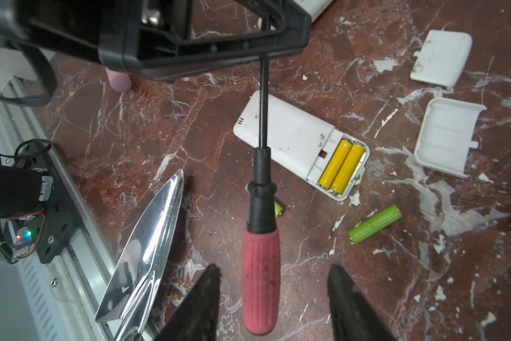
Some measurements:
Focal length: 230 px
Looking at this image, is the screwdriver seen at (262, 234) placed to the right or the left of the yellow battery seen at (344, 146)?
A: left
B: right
A: left
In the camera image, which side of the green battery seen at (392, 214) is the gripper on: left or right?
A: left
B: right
A: left
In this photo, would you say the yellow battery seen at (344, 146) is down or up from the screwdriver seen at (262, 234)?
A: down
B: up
B: up
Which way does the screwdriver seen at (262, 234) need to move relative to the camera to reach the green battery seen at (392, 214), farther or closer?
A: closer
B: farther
B: farther
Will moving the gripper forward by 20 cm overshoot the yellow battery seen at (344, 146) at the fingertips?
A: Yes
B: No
A: Yes
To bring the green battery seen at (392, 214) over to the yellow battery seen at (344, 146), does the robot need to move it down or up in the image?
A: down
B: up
B: up
